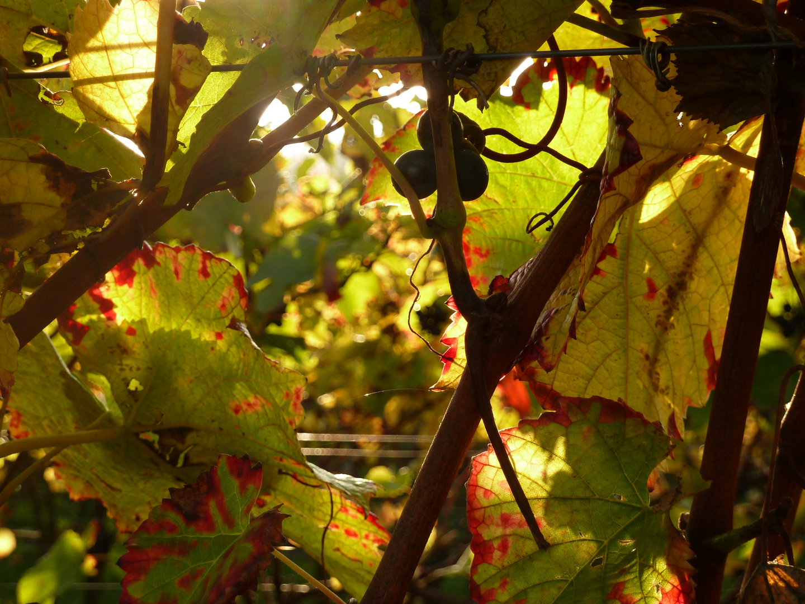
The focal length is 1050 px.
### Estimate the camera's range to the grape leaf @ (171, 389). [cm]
43.8

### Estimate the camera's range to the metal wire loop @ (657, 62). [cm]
33.3

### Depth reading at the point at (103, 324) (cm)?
44.3

